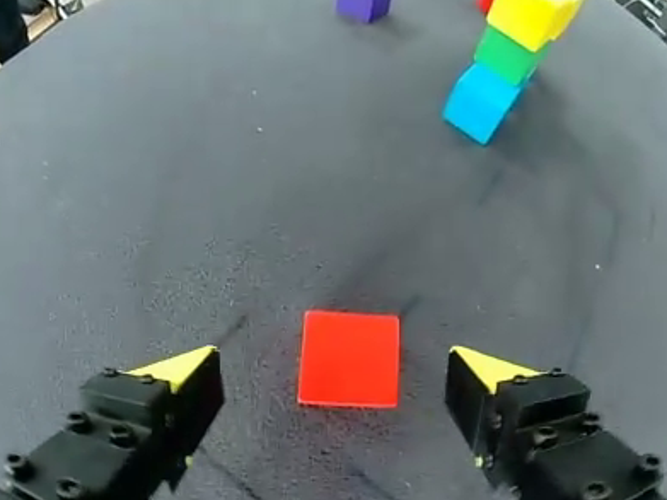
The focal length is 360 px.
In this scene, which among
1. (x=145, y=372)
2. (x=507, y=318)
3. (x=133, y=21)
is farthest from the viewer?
(x=133, y=21)

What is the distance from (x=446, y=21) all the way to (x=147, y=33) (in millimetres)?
237

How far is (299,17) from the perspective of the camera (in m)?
0.223

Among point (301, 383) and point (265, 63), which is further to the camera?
point (265, 63)

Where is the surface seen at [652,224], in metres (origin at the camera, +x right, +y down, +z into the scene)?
(0.219, -0.013, 0.176)

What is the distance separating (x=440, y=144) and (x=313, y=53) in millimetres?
102

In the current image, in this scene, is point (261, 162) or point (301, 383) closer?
point (301, 383)

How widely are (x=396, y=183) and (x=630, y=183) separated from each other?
0.593 ft

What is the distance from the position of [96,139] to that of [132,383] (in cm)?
16.1

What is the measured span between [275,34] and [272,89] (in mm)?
59

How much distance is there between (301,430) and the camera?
12.3 cm

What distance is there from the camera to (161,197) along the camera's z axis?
157mm

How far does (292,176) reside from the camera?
166 millimetres

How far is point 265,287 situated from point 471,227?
0.098 metres

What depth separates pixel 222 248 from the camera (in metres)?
0.150

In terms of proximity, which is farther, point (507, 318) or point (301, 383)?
point (507, 318)

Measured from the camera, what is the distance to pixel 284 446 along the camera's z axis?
120 millimetres

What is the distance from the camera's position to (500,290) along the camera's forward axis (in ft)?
0.495

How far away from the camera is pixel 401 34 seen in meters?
0.223

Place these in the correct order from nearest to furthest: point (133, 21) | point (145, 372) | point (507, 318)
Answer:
point (145, 372) → point (507, 318) → point (133, 21)

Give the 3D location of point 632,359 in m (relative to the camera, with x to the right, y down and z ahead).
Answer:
(0.160, 0.063, 0.139)

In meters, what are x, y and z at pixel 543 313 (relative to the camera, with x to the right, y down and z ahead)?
(0.098, 0.031, 0.148)

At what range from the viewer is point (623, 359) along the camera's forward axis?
139mm
